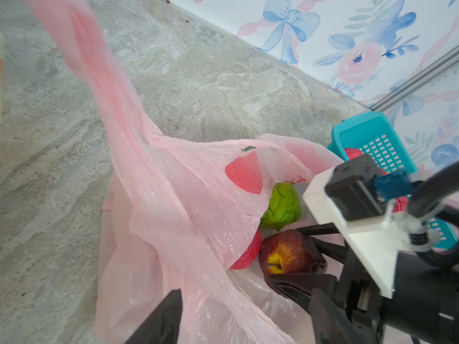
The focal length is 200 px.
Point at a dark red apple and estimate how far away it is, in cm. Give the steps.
Pixel: (290, 255)
Opposite edges: (258, 258), (318, 249)
Span in the image = sqrt((318 - 258)^2 + (258 - 249)^2) = 61 px
Actual span ≈ 6.8 cm
Distance from the camera = focal length * actual span / span in the image = 200 * 6.8 / 61 = 22.3 cm
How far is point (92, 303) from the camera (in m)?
0.18
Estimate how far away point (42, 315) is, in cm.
16.2
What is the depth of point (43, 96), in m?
0.21
